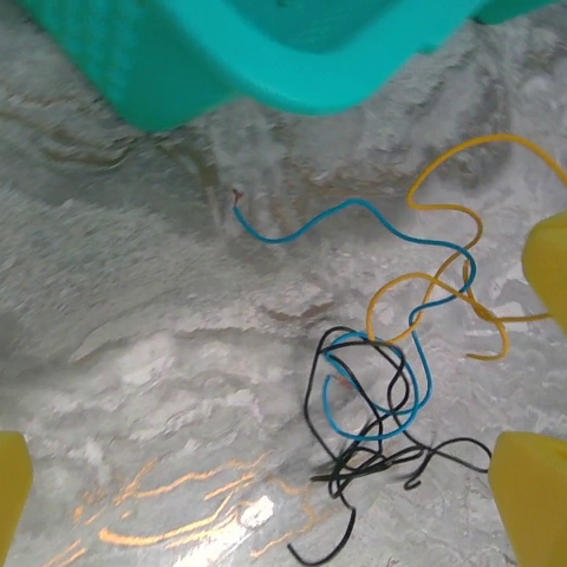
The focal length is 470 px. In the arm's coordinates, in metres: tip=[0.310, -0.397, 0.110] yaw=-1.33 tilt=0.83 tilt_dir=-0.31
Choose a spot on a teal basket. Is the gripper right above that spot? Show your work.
Teal basket: at (167, 59)
Where the gripper would land: (136, 429)
Offset right in the image ≈ -0.018 m (as if seen from straight overhead; perspective puts the point's pixel right of the landing spot)
Offset up in the image ≈ 0.098 m
Image right, in the arm's axes = (cos(yaw), sin(yaw)) = (cos(-1.33), sin(-1.33)) = (0.238, -0.971)
Image up, in the arm's axes = (-sin(yaw), cos(yaw)) = (0.971, 0.238)
Move = offset right × image right + offset up × image up = -0.018 × (0.238, -0.971) + 0.098 × (0.971, 0.238) = (0.091, 0.041) m
New position = tip + move = (0.310, -0.397) + (0.091, 0.041) = (0.401, -0.356) m
Length of the move = √(0.091² + 0.041²) = 0.100 m
Lined up (within 0.02 m)? 0.100 ≥ 0.02, so no
